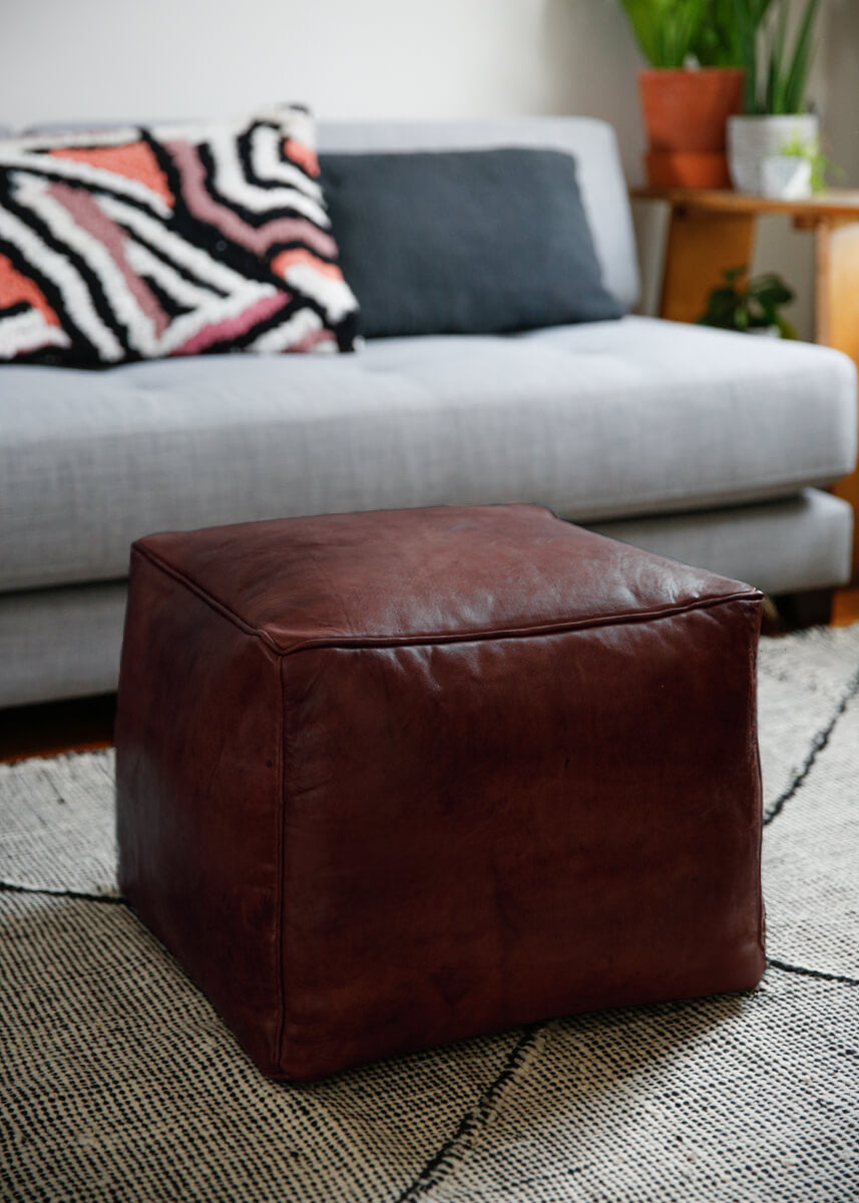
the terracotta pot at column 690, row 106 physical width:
0.17 m
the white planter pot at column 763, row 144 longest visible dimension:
0.17 m
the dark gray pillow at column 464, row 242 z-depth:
3.18 m
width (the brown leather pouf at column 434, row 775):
0.48 m
